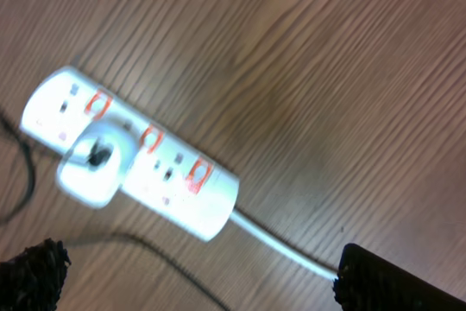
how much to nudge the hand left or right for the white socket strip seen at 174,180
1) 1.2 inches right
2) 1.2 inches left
2)
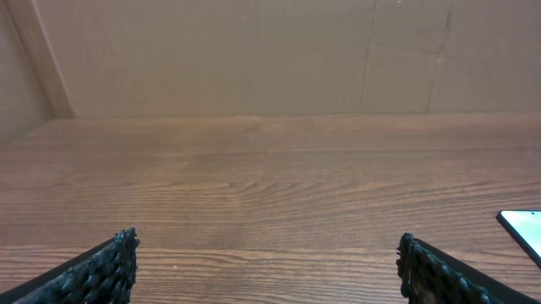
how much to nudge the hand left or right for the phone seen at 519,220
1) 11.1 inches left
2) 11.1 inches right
2)
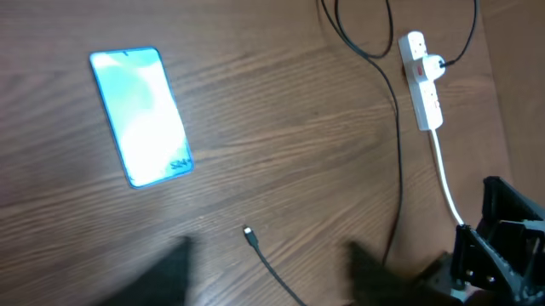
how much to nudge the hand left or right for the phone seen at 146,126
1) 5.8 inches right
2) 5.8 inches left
2)
